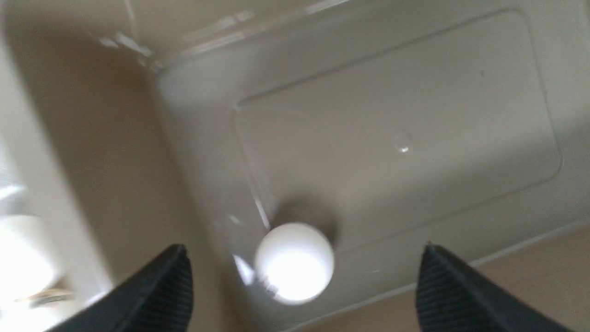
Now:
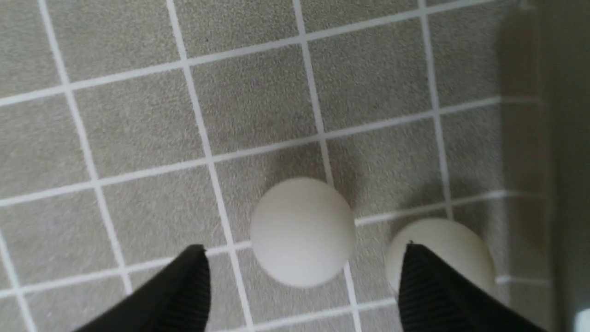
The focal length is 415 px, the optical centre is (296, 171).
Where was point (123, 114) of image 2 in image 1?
out of view
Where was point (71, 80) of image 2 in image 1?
out of view
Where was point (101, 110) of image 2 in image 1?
out of view
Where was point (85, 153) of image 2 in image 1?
out of view
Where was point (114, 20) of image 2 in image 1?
out of view
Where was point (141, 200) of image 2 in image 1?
out of view
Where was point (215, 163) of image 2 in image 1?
out of view
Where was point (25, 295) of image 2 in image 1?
out of view
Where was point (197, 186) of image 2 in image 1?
out of view
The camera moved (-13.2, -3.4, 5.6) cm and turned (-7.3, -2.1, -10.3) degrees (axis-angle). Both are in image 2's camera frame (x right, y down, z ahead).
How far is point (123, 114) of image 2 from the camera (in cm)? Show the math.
In image 1: out of view, so can't triangulate
Estimated depth ≈ 16.8 cm
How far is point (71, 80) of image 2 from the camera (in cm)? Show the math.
In image 1: out of view, so can't triangulate
Estimated depth ≈ 16.5 cm
